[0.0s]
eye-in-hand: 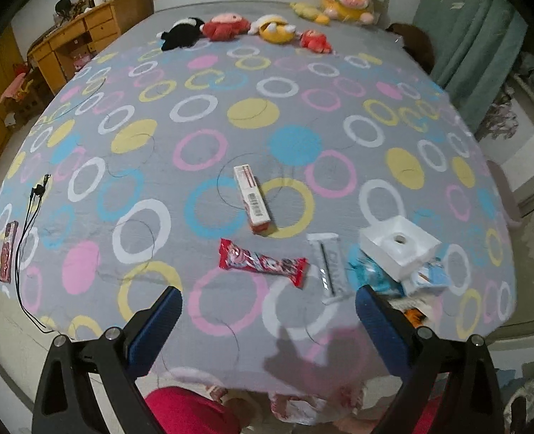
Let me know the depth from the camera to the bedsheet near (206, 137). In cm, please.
38.4 cm
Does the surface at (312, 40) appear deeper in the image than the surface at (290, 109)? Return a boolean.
true
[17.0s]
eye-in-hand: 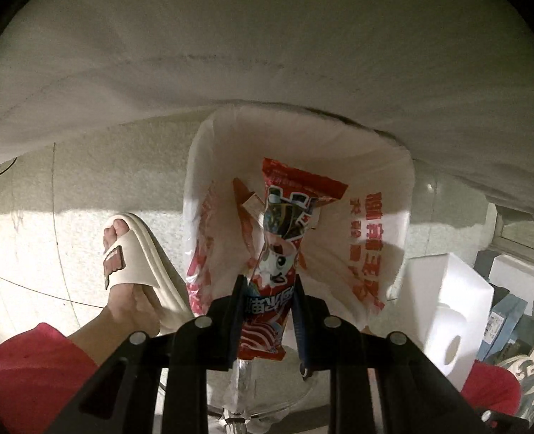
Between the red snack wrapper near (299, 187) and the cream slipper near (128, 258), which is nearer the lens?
the red snack wrapper
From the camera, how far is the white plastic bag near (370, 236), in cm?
26.0 cm
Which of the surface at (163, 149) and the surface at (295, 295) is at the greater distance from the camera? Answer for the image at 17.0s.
the surface at (163, 149)
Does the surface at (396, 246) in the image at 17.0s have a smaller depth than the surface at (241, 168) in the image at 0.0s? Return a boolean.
true
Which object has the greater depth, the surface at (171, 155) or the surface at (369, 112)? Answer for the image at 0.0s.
the surface at (369, 112)
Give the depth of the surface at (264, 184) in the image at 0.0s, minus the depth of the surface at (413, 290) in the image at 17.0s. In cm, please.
-18.5 cm
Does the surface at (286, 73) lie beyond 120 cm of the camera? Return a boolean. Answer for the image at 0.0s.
false
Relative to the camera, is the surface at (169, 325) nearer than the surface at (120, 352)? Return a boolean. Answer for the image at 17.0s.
false
